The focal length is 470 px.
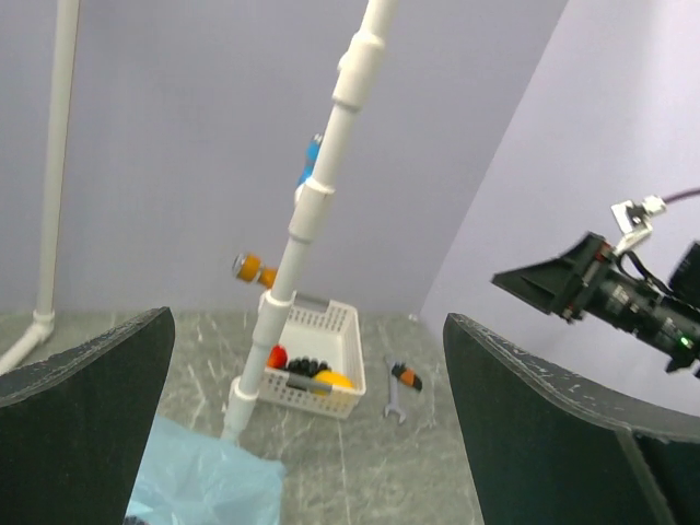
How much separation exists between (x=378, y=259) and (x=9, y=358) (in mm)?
794

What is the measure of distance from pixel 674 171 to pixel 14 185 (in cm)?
111.7

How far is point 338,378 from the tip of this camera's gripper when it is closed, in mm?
767

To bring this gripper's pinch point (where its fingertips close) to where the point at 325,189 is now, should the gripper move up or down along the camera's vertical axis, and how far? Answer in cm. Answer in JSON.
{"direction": "up", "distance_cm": 9.5}

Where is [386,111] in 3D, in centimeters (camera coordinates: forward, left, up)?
(98.8, -7.5, 31.5)

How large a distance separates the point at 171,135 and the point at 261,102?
174mm

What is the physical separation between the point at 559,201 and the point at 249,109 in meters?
0.668

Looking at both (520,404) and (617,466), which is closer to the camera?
(617,466)

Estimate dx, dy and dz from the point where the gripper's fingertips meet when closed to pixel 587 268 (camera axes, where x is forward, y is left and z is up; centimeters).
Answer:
(36.8, -26.8, 1.2)

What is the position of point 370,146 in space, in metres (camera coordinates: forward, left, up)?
(1.014, -0.042, 0.249)

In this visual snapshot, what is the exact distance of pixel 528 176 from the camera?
43.11 inches

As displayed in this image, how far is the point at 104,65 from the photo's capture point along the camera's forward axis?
716 mm

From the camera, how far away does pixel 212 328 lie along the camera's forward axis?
3.262ft

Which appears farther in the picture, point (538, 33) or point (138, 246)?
point (538, 33)

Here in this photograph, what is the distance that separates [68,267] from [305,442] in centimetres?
54.0

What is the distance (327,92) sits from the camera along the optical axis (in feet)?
2.977

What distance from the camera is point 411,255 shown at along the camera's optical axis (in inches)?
48.90

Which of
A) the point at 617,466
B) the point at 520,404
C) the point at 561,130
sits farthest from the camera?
the point at 561,130

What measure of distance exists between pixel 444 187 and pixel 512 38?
0.351m

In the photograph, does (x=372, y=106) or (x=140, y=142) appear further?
(x=372, y=106)

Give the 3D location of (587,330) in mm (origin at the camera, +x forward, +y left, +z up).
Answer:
(956, -471, -136)

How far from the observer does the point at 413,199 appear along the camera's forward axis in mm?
1144

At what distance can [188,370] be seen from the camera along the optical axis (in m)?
0.862

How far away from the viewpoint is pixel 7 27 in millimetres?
636

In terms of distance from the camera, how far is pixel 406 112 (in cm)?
101.1

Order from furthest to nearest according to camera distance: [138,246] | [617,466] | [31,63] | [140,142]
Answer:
[138,246]
[140,142]
[31,63]
[617,466]

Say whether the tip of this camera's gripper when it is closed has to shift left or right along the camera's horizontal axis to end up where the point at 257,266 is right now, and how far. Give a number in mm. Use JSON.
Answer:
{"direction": "left", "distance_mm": 114}
